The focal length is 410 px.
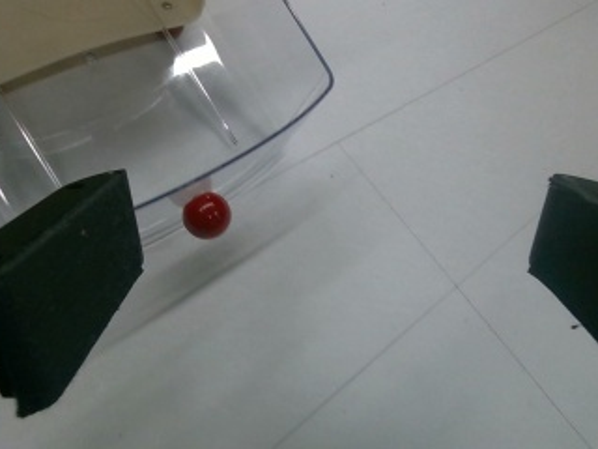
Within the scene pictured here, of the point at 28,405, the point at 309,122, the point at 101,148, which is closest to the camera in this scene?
the point at 28,405

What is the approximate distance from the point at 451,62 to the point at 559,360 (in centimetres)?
18.1

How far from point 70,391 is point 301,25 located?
8.60 inches

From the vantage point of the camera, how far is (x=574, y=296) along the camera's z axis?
7.7 centimetres

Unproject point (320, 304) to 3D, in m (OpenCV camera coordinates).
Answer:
(0.009, 0.034, 0.174)

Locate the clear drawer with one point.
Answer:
(146, 113)

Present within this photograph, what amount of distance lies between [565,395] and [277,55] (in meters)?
0.222

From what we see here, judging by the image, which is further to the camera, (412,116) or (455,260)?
(412,116)

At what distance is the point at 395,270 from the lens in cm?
18.7

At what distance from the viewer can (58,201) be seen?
0.073 meters

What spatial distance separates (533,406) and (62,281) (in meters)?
0.189

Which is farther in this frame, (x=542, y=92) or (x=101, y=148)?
(x=542, y=92)

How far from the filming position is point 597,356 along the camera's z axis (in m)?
0.188

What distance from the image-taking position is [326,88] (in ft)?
0.733

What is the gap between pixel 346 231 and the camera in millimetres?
191

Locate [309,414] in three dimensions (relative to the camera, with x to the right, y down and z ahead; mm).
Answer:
(4, 73, 155)

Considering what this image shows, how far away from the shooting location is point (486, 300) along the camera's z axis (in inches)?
7.43

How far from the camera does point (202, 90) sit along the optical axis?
0.209m
